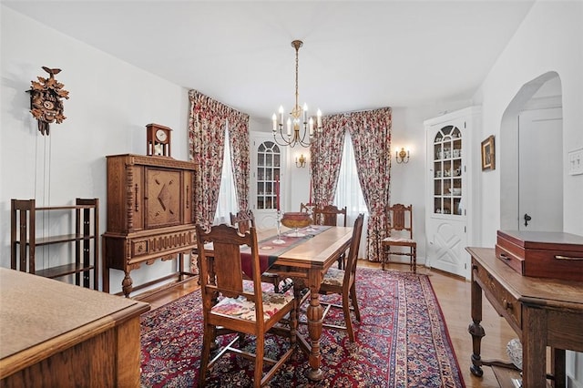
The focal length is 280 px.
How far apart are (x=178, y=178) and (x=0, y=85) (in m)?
1.74

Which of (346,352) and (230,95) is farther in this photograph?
(230,95)

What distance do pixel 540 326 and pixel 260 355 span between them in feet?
4.40

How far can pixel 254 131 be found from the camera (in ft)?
18.4

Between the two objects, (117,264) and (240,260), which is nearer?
(240,260)

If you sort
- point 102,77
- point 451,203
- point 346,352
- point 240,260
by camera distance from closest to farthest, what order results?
1. point 240,260
2. point 346,352
3. point 102,77
4. point 451,203

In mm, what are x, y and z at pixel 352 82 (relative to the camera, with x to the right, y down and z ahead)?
(830, -1505, 3750)

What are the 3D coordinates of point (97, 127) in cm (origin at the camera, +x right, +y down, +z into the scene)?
(-210, -72, 301)

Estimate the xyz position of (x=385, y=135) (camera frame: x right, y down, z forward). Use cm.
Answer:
(165, -103, 487)

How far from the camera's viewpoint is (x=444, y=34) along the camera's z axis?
2.58m

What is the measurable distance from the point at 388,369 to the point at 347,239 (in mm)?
1037

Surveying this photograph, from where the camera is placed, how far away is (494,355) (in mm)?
2109

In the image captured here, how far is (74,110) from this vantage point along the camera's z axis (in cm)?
280

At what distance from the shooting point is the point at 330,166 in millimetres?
5289

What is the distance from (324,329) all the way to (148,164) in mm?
2505

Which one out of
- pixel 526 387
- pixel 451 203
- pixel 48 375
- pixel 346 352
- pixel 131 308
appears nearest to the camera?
pixel 48 375

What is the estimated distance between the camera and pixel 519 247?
4.51 ft

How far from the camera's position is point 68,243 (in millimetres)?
2758

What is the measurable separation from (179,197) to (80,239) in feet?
3.91

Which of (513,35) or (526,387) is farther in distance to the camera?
(513,35)

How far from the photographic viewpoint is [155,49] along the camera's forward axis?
9.60ft

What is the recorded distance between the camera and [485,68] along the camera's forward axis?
3.30 metres

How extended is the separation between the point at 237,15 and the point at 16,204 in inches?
94.0
